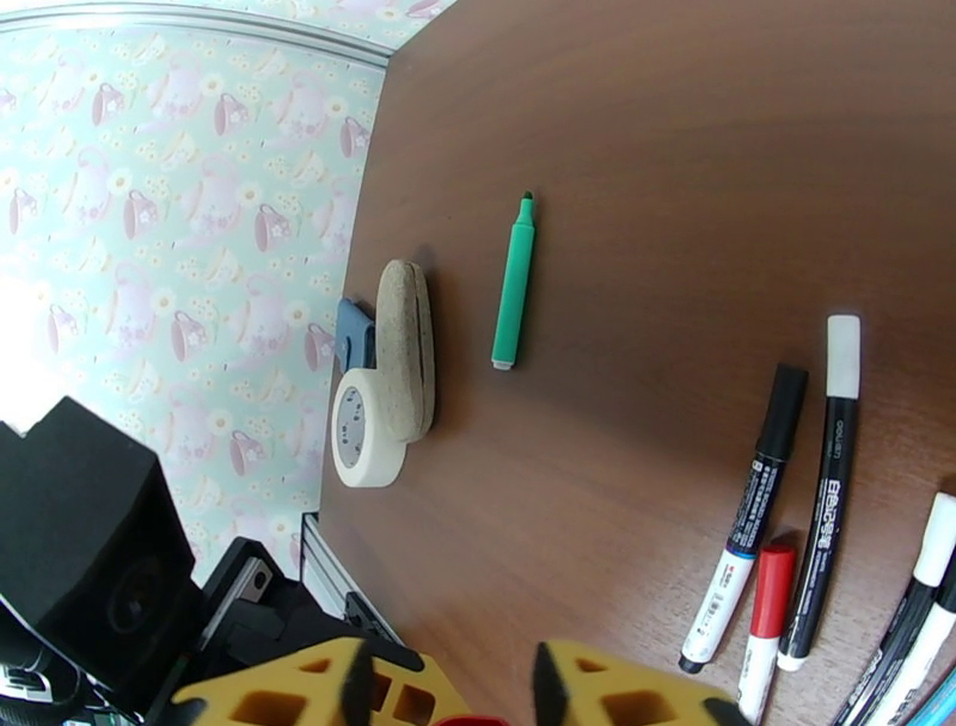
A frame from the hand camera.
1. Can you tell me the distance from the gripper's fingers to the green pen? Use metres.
0.266
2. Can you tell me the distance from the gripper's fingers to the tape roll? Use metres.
0.396
